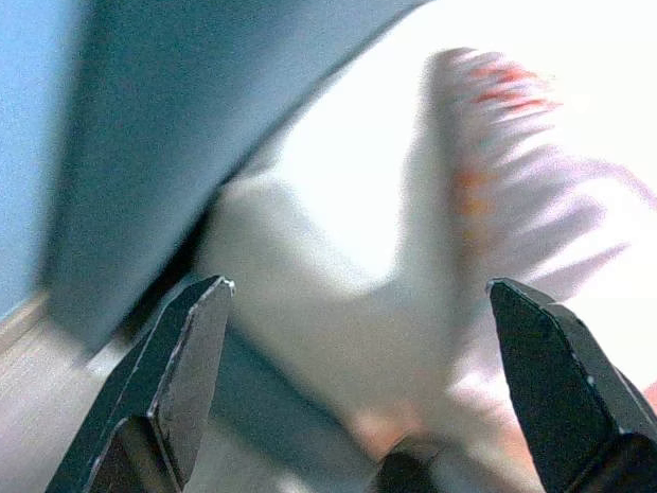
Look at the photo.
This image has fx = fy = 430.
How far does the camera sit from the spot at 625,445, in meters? 0.065m
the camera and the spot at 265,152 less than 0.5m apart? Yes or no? yes
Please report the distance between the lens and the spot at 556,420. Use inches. 3.1in
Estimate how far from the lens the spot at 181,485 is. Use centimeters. 7.9cm
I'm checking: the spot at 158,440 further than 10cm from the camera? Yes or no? no
